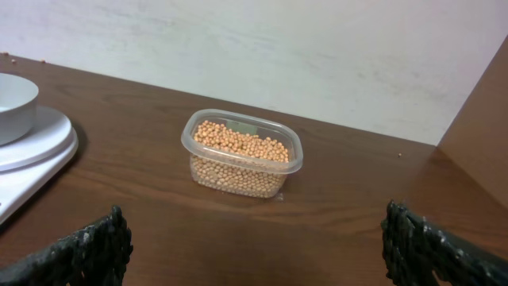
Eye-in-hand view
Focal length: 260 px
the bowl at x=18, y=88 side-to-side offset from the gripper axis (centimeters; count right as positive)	-27.8
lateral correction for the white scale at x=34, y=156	left
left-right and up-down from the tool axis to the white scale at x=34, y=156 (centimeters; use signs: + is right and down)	(-23.5, 5.7)
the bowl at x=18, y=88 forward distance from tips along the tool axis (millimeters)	228
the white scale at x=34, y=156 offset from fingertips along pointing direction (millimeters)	170
